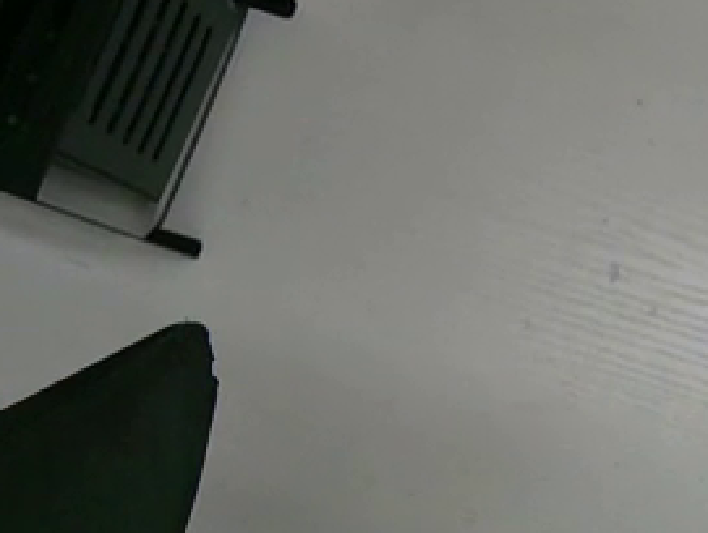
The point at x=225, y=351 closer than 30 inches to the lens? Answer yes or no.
yes
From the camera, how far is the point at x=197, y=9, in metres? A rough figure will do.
0.35 metres
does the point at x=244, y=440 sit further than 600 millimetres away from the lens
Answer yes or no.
no
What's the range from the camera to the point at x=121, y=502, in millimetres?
125 millimetres
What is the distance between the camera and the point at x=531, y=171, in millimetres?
389 millimetres
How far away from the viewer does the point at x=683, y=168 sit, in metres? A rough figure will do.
0.38 metres
